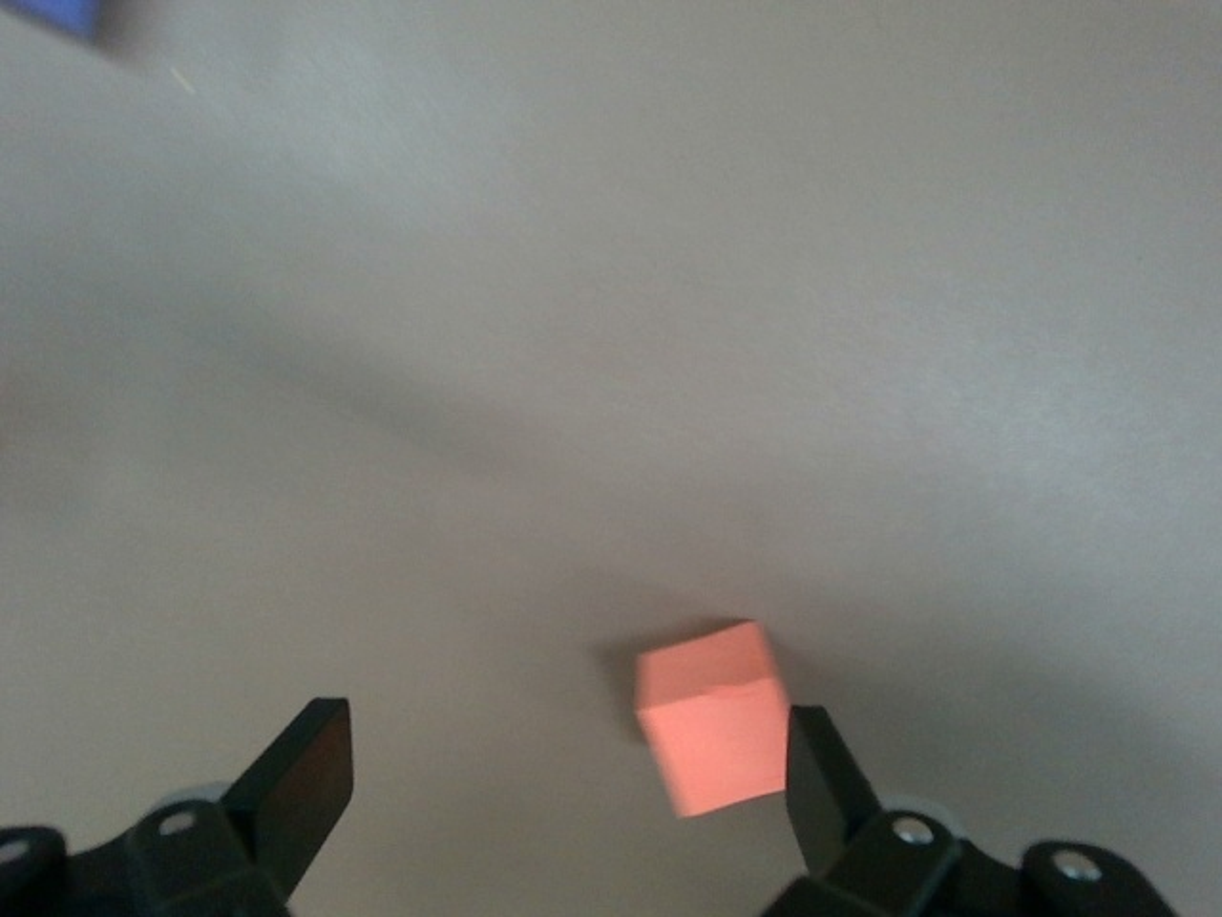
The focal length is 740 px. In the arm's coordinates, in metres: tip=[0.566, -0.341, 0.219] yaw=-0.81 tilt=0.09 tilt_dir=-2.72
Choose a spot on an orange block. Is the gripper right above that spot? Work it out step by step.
Orange block: at (711, 692)
Spot straight below the gripper: (609, 514)
Gap right in the picture ≈ 0.047 m
Gap up in the picture ≈ -0.068 m
Picture right, in the arm's axes = (cos(yaw), sin(yaw)) = (cos(-0.81), sin(-0.81)) = (0.689, -0.724)
Picture up, in the arm's axes = (-sin(yaw), cos(yaw)) = (0.724, 0.689)
Move = gap right × picture right + gap up × picture up = 0.047 × (0.689, -0.724) + (-0.068) × (0.724, 0.689) = (-0.017, -0.081) m
Target = tip + move = (0.566, -0.341) + (-0.017, -0.081) = (0.549, -0.422) m
Distance to move = √((-0.017)² + (-0.081)²) = 0.083 m
Lined up (within 0.02 m)? 0.083 ≥ 0.02, so no
